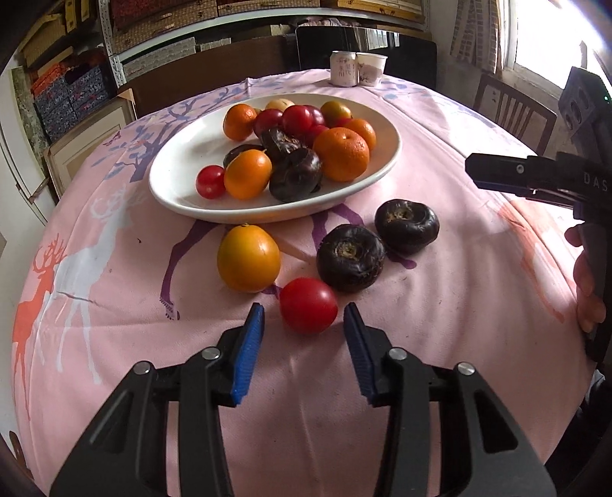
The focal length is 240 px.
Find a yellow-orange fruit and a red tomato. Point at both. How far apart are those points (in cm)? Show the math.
Yellow-orange fruit: at (248, 263), depth ≈ 12.1 cm
Red tomato: at (308, 304), depth ≈ 10.9 cm
Offset in the image plane ≈ 3.6 cm
Depth offset = 12.1 − 10.9 = 1.2 cm
Straight-line distance = √(offset in the image plane² + depth offset²) = √(3.6² + 1.2²) = 3.8 cm
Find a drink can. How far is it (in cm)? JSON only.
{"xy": [342, 68], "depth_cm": 40.5}
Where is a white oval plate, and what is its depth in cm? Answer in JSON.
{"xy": [179, 193], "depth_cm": 19.2}
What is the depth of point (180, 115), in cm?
40.3
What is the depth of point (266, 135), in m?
0.190
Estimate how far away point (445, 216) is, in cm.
17.2
